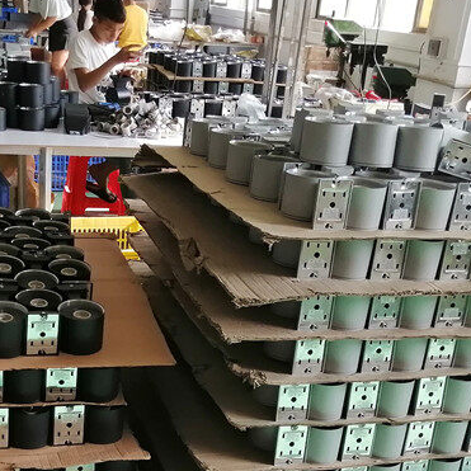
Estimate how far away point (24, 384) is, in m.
1.912
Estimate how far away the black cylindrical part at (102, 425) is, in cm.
206.2
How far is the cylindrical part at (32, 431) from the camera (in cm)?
200.0
